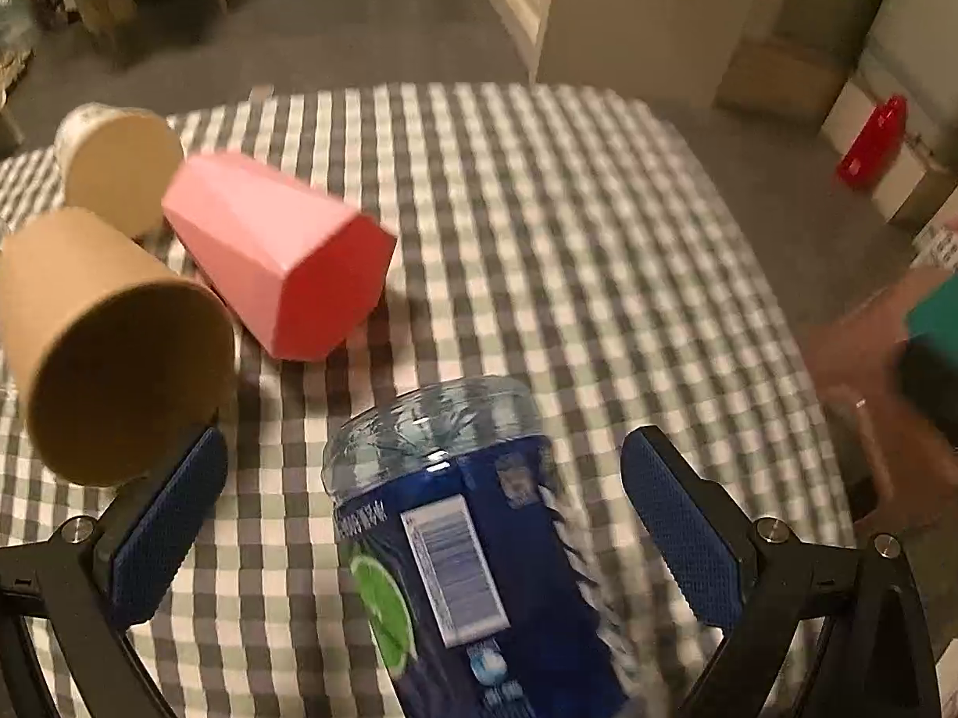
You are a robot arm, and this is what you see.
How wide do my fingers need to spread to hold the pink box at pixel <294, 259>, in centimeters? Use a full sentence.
The breadth of the pink box at pixel <294, 259> is about 5.5 cm.
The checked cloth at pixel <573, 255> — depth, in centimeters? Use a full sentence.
The checked cloth at pixel <573, 255> is at a depth of 23.5 cm.
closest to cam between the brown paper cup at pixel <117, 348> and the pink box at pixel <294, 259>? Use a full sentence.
The brown paper cup at pixel <117, 348> and the pink box at pixel <294, 259> differ in depth, and the closer of them is the pink box.
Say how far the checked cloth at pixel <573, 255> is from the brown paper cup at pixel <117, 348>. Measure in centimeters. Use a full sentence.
The brown paper cup at pixel <117, 348> lies at a distance from the checked cloth at pixel <573, 255> of about 22.4 cm.
